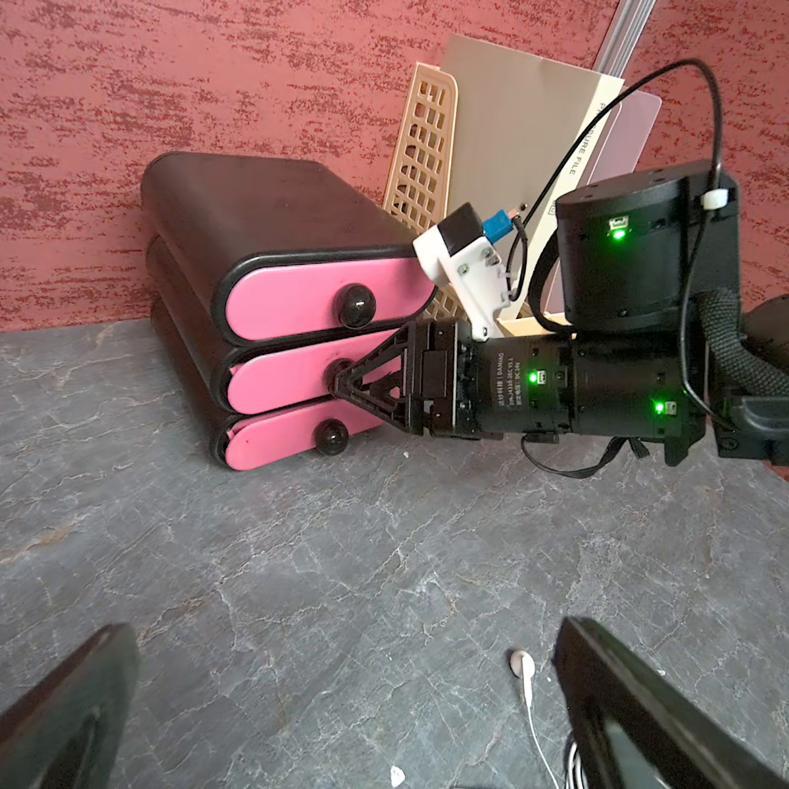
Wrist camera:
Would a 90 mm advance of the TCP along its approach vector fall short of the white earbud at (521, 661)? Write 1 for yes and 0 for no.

1

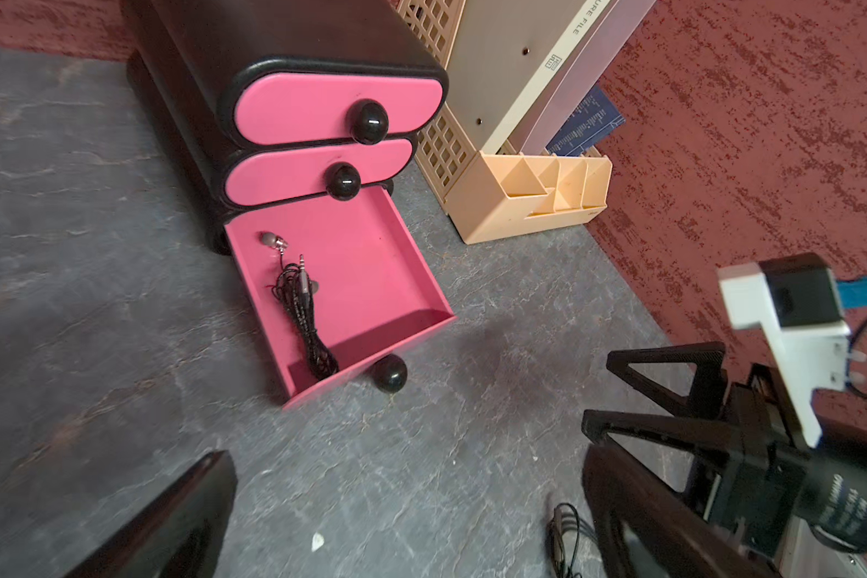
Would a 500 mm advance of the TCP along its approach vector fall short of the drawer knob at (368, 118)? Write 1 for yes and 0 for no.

0

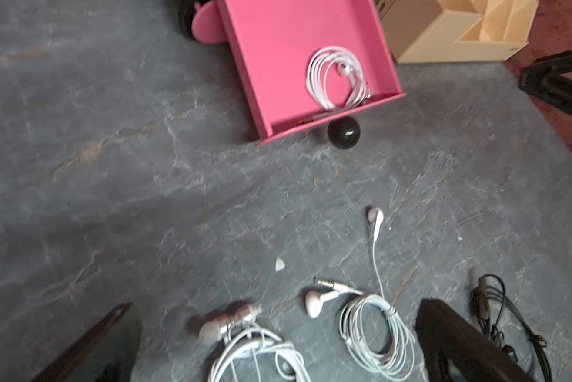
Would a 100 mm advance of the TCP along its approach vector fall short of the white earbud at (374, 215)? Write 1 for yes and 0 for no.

1

